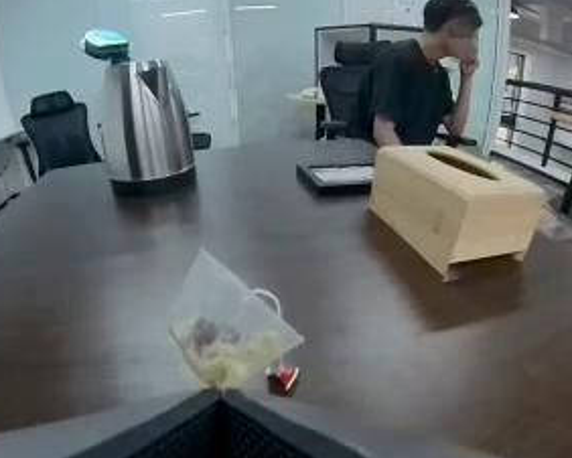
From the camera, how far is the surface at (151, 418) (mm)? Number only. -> 78
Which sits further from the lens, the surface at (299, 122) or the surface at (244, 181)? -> surface at (299, 122)
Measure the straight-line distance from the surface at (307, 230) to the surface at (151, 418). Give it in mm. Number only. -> 296
